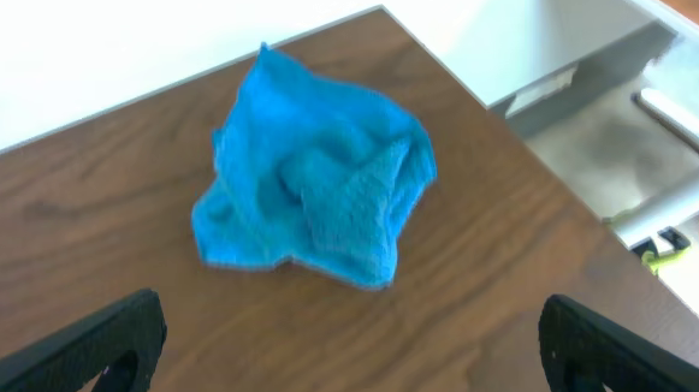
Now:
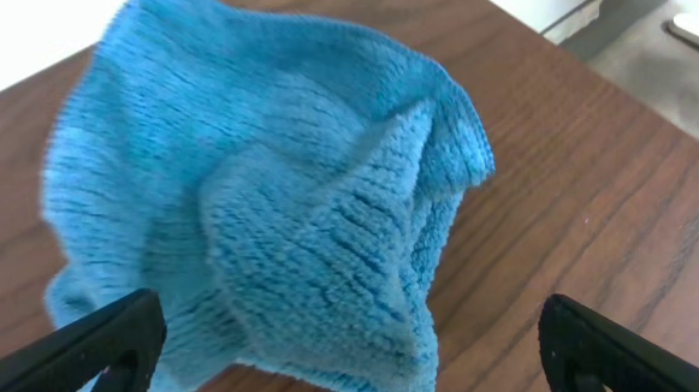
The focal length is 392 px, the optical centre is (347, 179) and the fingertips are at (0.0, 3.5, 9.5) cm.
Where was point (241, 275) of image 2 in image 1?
[315, 204]
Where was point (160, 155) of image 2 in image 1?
[266, 145]
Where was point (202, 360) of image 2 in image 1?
[285, 246]
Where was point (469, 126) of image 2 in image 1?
[427, 152]
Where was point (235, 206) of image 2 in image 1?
[313, 173]
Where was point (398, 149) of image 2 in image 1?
[391, 158]
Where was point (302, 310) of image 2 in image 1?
[340, 224]
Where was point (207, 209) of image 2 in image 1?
[298, 174]
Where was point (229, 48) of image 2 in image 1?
[308, 95]
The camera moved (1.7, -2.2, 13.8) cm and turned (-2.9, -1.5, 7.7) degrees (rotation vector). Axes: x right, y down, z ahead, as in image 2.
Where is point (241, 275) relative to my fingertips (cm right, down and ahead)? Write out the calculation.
In image 1: (315, 204)
Lens distortion: small
With the camera's turn undone = (315, 204) rotated by (2.9, 1.5, -7.7) degrees = (328, 188)
Parallax in x = 328 - 241 = 87 px
Pixels from centre = 328 - 347 = -19 px
Depth = (focal length * move right - pixels from centre * move ahead) / parallax = (392 * 1.7 - (-19) * 13.8) / 87 = (666.4 - (-262.2)) / 87 = 928.6 / 87 = 10.7 cm
Right of the camera = (x - centre x) * depth / focal length = (241 - 347) * 10.7 / 392 = -2.9 cm
Down from the camera = (y - centre y) * depth / focal length = (275 - 179) * 10.7 / 392 = 2.6 cm
Offset = (right, down, depth) - fingertips = (-2.9, 2.6, 10.7) - (0.0, 3.5, 9.5) = (-2.9, -0.9, 1.2) cm
Is that point where the fingertips would close? maybe
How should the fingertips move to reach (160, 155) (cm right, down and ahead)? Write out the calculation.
In image 1: (266, 145)
Lens distortion: small
With the camera's turn undone = (266, 145) rotated by (2.9, 1.5, -7.7) degrees = (271, 136)
Parallax in x = 271 - 160 = 111 px
Pixels from centre = 271 - 347 = -76 px
Depth = (focal length * move right - pixels from centre * move ahead) / parallax = (392 * 1.7 - (-76) * 13.8) / 111 = (666.4 - (-1048.8)) / 111 = 1715.2 / 111 = 15.5 cm
Right of the camera = (x - centre x) * depth / focal length = (160 - 347) * 15.5 / 392 = -7.4 cm
Down from the camera = (y - centre y) * depth / focal length = (155 - 179) * 15.5 / 392 = -0.9 cm
Offset = (right, down, depth) - fingertips = (-7.4, -0.9, 15.5) - (0.0, 3.5, 9.5) = (-7.4, -4.4, 6.0) cm
Is that point where the fingertips would close? no
